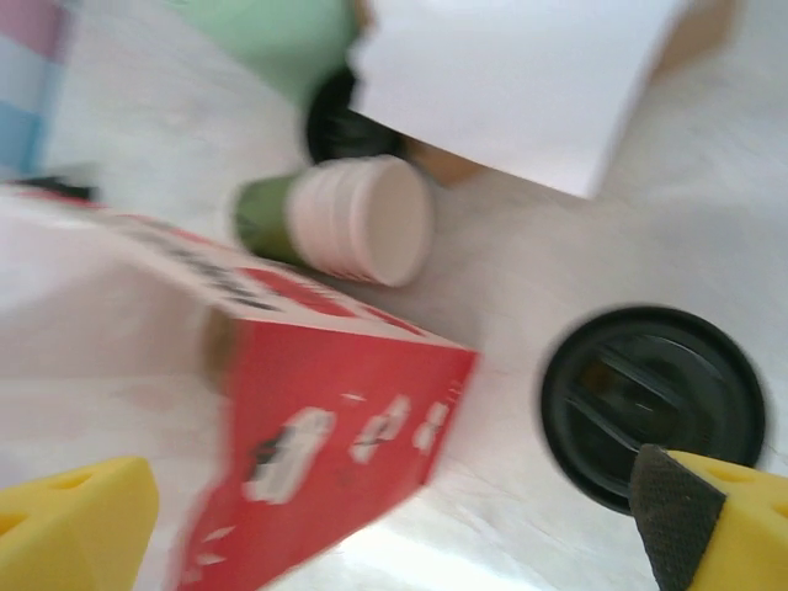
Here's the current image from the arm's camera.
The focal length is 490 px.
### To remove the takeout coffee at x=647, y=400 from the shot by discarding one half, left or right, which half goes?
right

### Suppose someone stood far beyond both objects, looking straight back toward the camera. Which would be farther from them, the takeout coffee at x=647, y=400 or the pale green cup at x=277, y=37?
the takeout coffee

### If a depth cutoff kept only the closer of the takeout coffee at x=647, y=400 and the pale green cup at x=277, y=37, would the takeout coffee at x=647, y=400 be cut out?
no

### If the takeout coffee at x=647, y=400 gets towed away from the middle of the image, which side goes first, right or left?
right

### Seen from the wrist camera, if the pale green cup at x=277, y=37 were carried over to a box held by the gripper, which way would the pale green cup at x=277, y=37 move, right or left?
right

